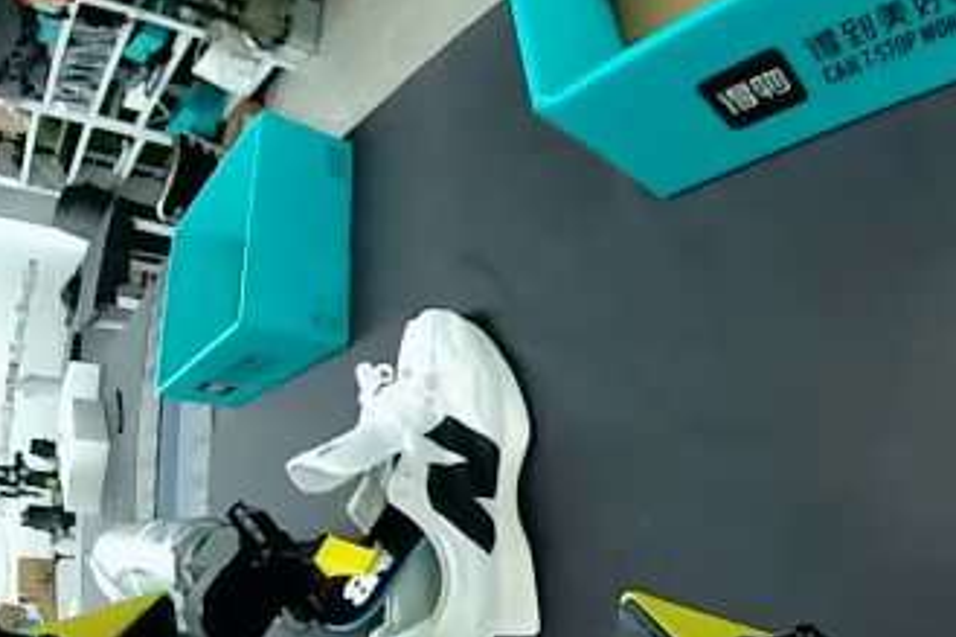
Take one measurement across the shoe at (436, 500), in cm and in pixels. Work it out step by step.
Physical size ≈ 23.5 cm
Edges: (373, 364), (500, 636)
Size in pixels = √((500 - 373)² + (636 - 364)²) = 300 px
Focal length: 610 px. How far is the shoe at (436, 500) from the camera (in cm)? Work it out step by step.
Distance = focal length · physical size / size in pixels = 610 · 23.5 / 300 = 47.8 cm
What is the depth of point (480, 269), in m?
0.545
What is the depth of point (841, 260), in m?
0.284
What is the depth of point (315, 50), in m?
3.040
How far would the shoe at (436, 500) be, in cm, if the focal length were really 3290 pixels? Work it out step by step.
Distance = focal length · physical size / size in pixels = 3290 · 23.5 / 300 = 257.7 cm
